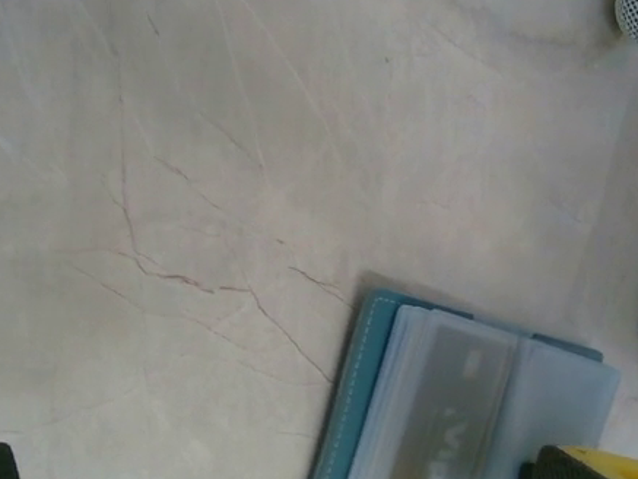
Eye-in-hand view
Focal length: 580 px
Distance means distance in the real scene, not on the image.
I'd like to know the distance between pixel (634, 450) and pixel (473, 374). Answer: 7.1 inches
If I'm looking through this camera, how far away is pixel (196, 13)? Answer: 5.9 inches
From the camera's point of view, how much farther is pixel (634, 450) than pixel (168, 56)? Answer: 7.4 inches
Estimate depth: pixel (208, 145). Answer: 6.1 inches
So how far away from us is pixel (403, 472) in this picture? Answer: 7.9 inches
